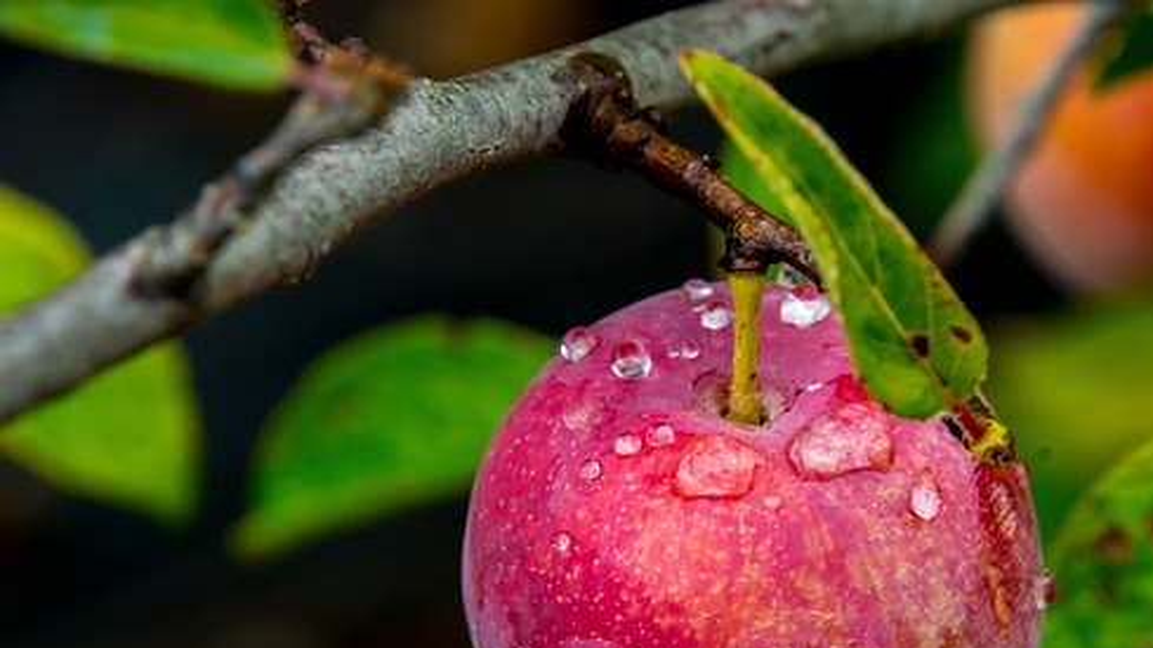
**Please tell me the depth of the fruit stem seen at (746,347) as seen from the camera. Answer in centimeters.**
Its depth is about 24.9 cm.

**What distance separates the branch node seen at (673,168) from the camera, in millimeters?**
The camera is 246 mm from the branch node seen at (673,168).

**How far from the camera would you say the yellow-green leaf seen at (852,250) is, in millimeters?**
Estimated at 228 mm.

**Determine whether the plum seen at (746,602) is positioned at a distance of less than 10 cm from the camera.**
No.

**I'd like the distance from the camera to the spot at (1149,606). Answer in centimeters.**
Around 30.9 cm.

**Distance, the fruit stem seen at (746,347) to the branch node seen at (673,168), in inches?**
The distance is about 0.6 in.

